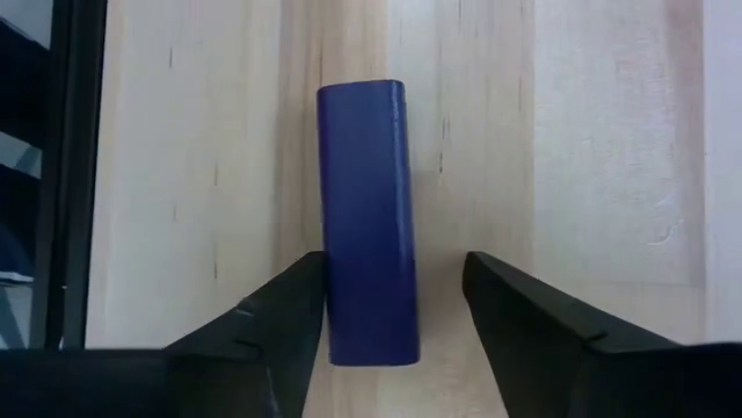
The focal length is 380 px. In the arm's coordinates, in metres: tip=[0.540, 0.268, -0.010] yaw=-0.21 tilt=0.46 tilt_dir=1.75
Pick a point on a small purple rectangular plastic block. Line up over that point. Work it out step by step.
Small purple rectangular plastic block: pixel (368, 221)
Going straight down, the gripper lands at: (405, 271)
Offset right in the image ≈ -0.006 m
Offset up in the image ≈ 0.014 m
Image right, in the arm's axes = (cos(yaw), sin(yaw)) = (cos(-0.21), sin(-0.21)) = (0.978, -0.208)
Image up, in the arm's axes = (-sin(yaw), cos(yaw)) = (0.208, 0.978)
Move = offset right * image right + offset up * image up = -0.006 * (0.978, -0.208) + 0.014 * (0.208, 0.978) = (-0.003, 0.015) m
Goal = tip + move = (0.540, 0.268) + (-0.003, 0.015) = (0.537, 0.283) m
Distance to move = sqrt((-0.003)^2 + 0.015^2) = 0.015 m
Lined up before moving (within 0.02 m)? 0.015 < 0.02, so yes
